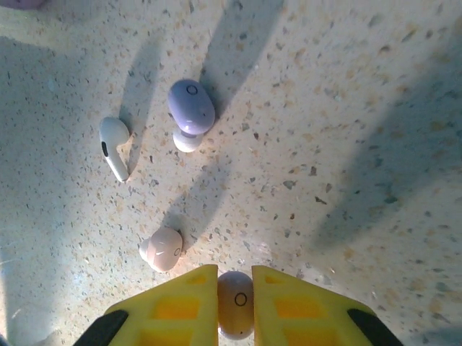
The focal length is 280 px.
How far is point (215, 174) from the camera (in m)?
0.117
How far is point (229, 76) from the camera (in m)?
0.105
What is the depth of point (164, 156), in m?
0.132
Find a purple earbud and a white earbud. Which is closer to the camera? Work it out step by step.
Purple earbud: at (191, 108), depth ≈ 10.2 cm
White earbud: at (114, 135), depth ≈ 13.5 cm
Compare the depths: 10.2 < 13.5
Closer: purple earbud
